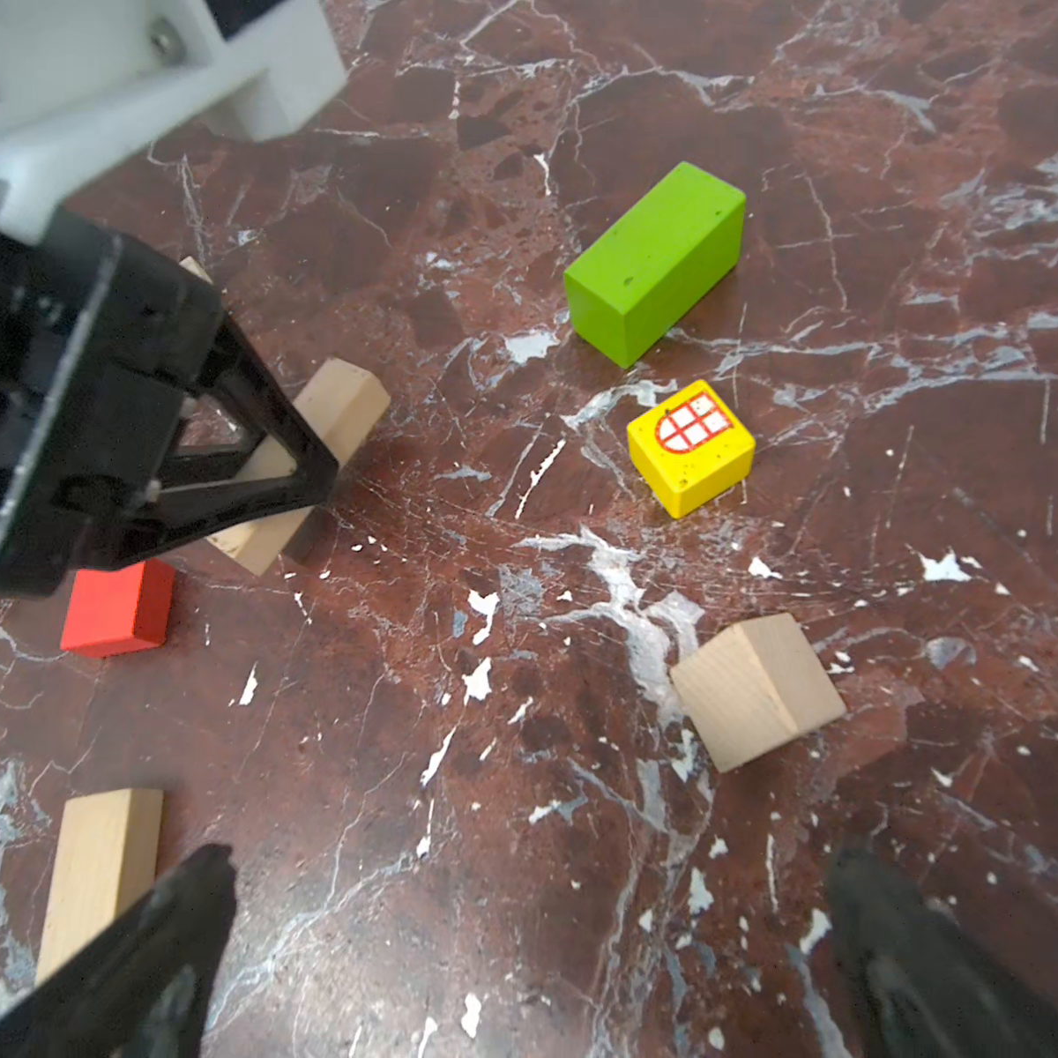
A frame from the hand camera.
The arm nudges the red cube at (119, 604) directly toward the green bar. In which image direction does the red cube at (119, 604) move, left or right?
A: left
B: right
B: right
Suppose a detector swapped the horizontal pixel positions of the red cube at (119, 604) and the green bar, with x growing rightward. Would the x-value it gives the red cube at (119, 604) be too large or too small?
A: too large
B: too small
A: too large
